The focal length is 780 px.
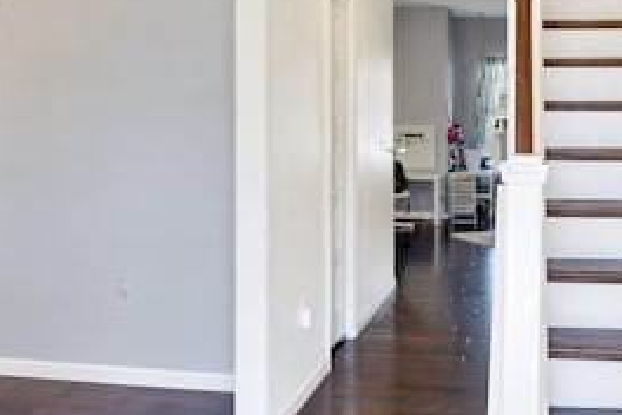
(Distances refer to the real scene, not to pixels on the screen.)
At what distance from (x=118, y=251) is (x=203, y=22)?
4.02 ft

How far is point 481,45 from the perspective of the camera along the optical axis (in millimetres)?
10929

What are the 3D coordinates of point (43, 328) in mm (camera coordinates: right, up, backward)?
(-1336, -594, -4322)

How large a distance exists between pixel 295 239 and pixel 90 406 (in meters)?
1.21

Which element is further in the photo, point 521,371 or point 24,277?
point 24,277

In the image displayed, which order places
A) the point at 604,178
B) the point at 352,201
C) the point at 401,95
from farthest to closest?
the point at 401,95
the point at 352,201
the point at 604,178

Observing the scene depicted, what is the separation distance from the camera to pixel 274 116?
3342 mm

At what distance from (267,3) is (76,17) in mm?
1349

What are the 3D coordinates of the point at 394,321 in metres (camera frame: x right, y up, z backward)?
(0.57, -0.74, -5.25)

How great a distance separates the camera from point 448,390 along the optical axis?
3.92 metres

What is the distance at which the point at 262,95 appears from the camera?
10.5ft

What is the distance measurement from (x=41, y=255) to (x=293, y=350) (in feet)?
4.77

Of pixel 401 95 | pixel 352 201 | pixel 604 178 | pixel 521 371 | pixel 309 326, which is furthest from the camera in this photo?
pixel 401 95

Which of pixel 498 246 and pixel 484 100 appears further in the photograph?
pixel 484 100

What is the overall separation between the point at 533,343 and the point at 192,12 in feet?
8.75

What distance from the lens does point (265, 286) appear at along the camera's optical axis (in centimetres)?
329

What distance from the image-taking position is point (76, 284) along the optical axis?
13.9 ft

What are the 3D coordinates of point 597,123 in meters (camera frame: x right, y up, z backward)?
(1.20, 0.35, -3.14)

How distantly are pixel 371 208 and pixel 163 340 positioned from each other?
5.88ft

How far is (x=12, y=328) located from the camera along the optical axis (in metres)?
4.38

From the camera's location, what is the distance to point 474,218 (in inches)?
377

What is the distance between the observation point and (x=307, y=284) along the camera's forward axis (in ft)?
12.9

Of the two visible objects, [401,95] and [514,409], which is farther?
[401,95]
